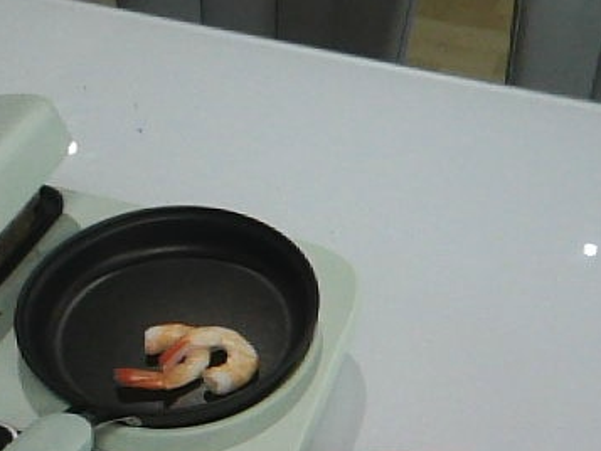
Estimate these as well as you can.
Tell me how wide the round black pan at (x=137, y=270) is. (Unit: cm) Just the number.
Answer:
16.3
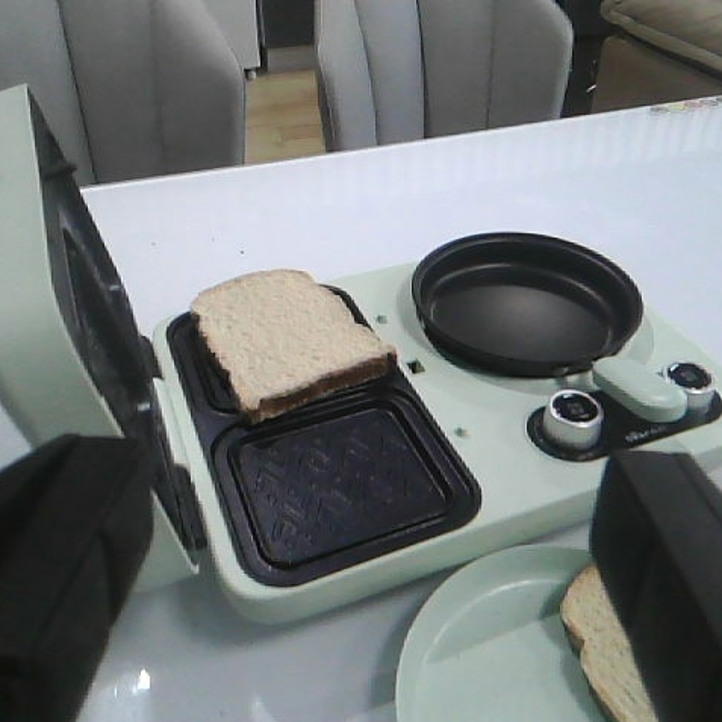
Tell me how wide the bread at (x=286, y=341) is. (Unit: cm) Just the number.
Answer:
9.5
